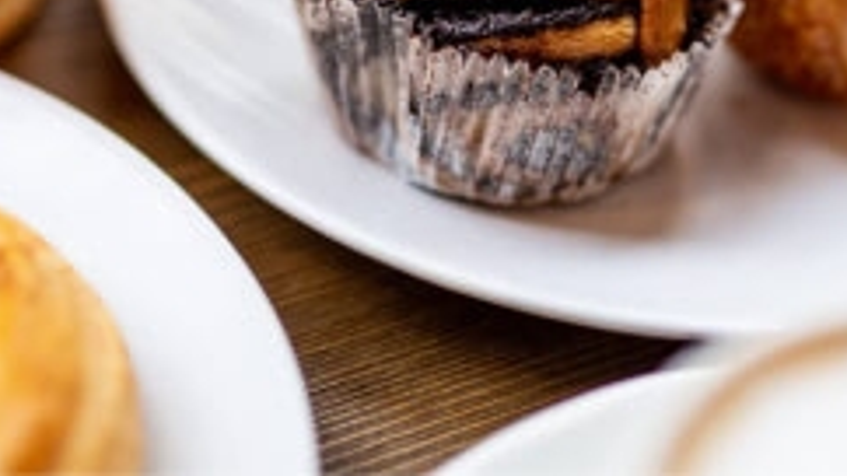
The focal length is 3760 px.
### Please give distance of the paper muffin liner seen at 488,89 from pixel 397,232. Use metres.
0.026 m

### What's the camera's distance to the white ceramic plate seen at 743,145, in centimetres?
60.1 cm

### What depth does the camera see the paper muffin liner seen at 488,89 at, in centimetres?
56.5 cm

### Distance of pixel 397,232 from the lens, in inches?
22.3 in

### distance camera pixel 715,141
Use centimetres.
60.1 cm

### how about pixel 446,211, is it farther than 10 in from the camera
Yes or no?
yes

